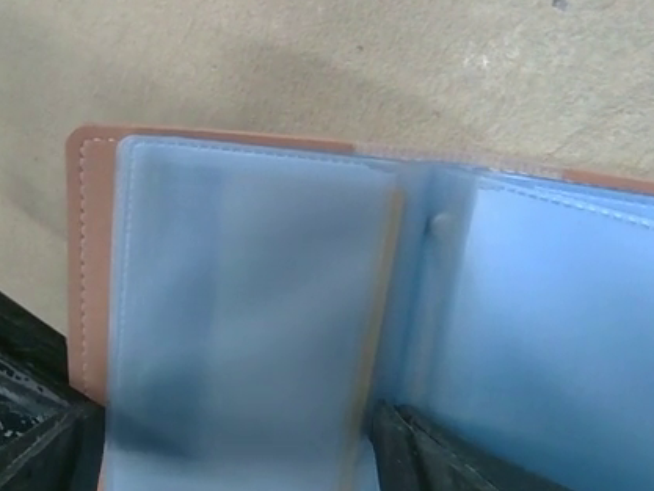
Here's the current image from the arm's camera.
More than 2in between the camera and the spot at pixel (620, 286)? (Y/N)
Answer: Y
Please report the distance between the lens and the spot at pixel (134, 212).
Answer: roughly 5.1in
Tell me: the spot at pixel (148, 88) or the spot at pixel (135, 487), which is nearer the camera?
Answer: the spot at pixel (135, 487)
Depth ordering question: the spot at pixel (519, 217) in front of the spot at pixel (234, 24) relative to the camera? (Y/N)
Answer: Y
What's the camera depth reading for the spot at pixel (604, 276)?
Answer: roughly 4.5in
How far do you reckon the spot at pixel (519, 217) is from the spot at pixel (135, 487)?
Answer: roughly 3.9in
